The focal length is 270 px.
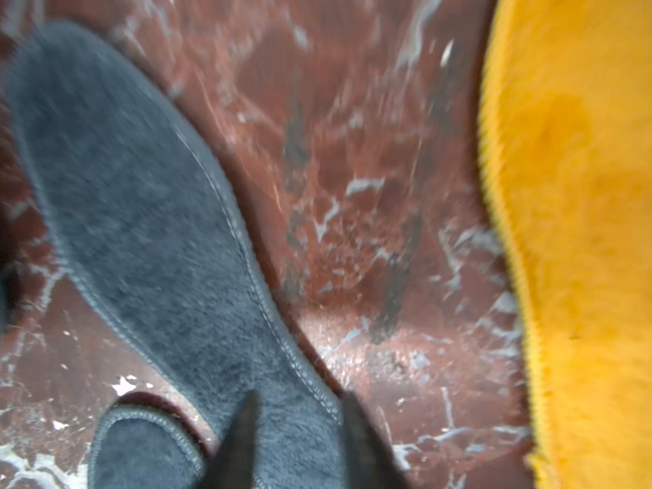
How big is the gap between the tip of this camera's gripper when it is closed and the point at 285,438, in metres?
0.05

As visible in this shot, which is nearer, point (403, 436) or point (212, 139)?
point (212, 139)

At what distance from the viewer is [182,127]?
0.338 feet

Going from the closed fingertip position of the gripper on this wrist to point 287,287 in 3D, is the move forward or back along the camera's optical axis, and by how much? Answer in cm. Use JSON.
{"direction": "forward", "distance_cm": 2.3}

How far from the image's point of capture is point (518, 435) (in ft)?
0.42

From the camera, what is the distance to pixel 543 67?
9.4 centimetres

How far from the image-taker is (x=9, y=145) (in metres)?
0.10

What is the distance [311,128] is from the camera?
10.5cm

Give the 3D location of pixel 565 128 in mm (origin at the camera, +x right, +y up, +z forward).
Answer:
(76, 34, 97)

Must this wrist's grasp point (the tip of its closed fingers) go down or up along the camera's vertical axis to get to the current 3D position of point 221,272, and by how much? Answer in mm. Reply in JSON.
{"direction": "up", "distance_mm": 40}

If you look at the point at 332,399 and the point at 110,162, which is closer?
the point at 110,162

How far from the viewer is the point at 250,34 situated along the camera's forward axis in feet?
0.32

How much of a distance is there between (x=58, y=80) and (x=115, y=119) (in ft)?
0.09

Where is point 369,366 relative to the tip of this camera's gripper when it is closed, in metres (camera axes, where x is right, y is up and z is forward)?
(0.028, 0.001, 0.029)

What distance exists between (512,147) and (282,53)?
0.279 ft

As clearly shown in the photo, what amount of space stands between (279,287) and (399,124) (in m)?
0.08

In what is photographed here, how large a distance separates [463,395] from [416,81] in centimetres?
12.0

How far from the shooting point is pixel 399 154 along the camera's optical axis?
10.7 centimetres

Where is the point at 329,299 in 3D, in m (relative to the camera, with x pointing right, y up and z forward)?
(0.001, -0.022, 0.118)

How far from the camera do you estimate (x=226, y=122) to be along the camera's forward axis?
10.5cm

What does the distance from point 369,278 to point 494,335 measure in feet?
0.18

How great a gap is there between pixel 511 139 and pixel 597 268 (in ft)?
0.17

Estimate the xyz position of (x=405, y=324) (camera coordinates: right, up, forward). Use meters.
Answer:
(0.033, -0.031, 0.120)

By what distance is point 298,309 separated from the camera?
0.391 feet
